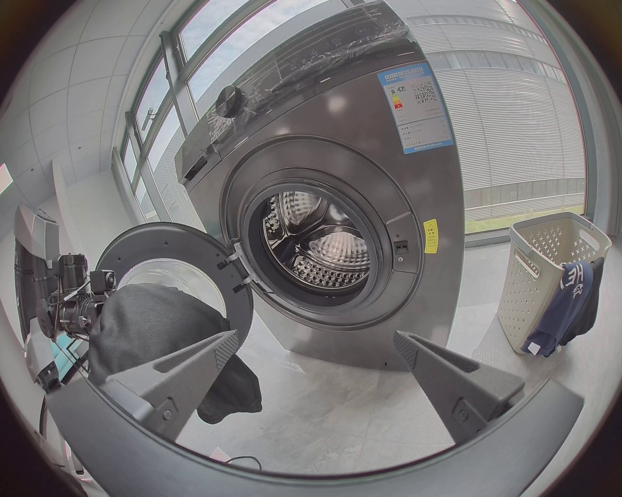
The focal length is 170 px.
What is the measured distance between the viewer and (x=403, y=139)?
169 millimetres

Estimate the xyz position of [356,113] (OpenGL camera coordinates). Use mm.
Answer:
(56, 170, -174)

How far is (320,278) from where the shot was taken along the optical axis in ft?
1.731

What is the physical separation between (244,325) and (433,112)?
590 mm

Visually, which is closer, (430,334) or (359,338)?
(430,334)

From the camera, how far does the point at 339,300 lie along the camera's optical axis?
396 millimetres

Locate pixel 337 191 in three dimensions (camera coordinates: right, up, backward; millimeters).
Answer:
(39, 86, -245)

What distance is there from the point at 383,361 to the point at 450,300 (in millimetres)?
301

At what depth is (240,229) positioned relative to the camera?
0.380 m

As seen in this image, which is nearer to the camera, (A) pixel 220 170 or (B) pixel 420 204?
(B) pixel 420 204

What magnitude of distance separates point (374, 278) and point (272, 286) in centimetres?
27.3

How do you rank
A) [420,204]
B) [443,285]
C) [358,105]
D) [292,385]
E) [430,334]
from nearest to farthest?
[358,105] < [420,204] < [443,285] < [430,334] < [292,385]

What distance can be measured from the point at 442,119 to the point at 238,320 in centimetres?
57.9

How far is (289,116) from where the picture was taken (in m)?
0.205

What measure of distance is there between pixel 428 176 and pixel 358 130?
0.107 metres

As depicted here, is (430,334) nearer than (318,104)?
No

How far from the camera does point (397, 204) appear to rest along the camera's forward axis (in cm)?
21.7

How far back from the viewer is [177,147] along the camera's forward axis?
4.276ft

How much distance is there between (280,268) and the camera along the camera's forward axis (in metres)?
0.482

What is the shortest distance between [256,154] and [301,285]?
352 mm

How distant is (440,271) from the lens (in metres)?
0.229

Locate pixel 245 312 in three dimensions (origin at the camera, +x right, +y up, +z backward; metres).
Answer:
(-0.185, -0.180, -0.431)

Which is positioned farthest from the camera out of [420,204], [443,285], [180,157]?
[180,157]
